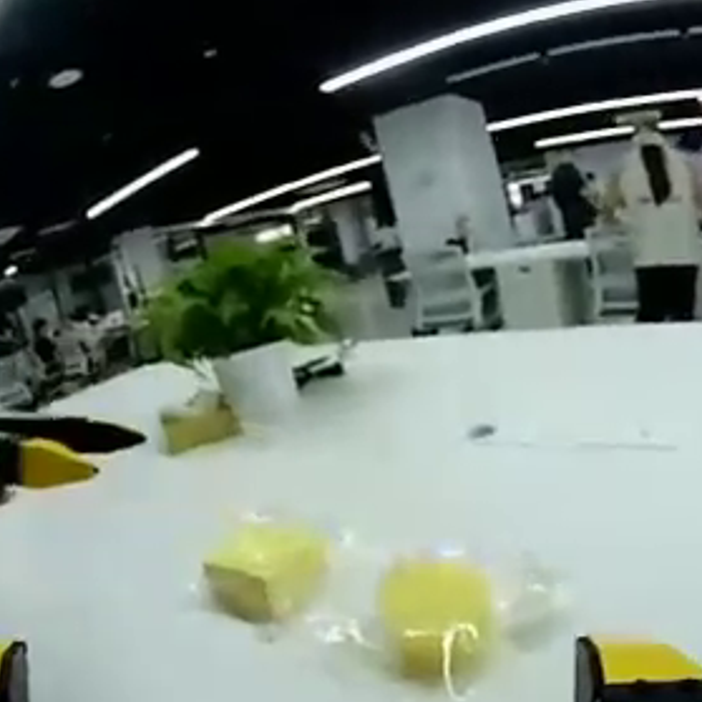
The square block located at column 265, row 567: how wide? -> Approx. 0.102 m
Given the round block located at column 439, row 605 and the potted plant, return the one closer to the camera. -> The round block
If I'm looking through this camera, how far away is the square block located at column 265, row 567? -> Approx. 0.404 m
